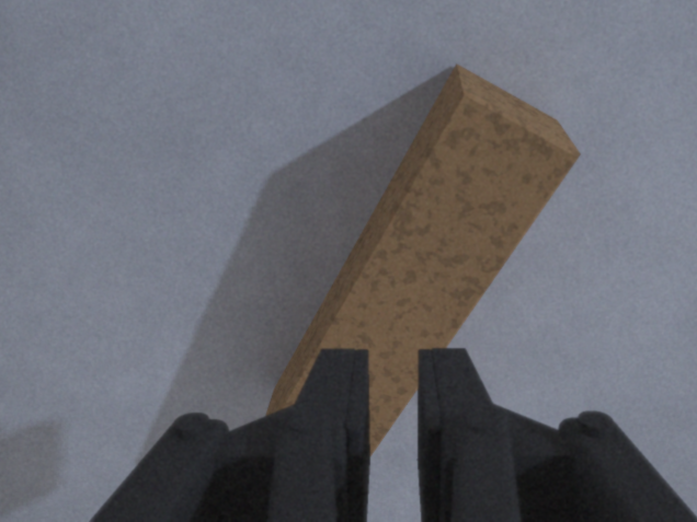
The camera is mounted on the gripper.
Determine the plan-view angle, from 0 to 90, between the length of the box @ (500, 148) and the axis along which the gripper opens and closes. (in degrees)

62°

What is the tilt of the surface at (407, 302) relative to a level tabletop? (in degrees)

0°

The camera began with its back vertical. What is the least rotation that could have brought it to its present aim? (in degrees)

62°

